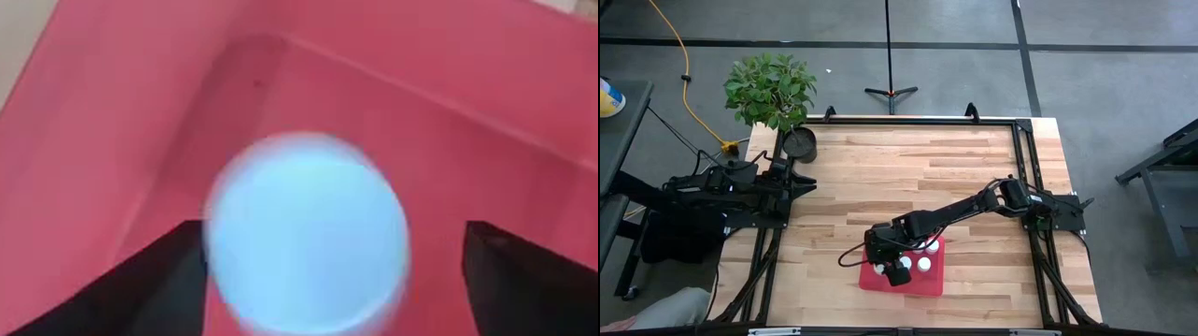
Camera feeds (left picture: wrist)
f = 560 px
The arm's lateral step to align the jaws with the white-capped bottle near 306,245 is 0.008 m left.
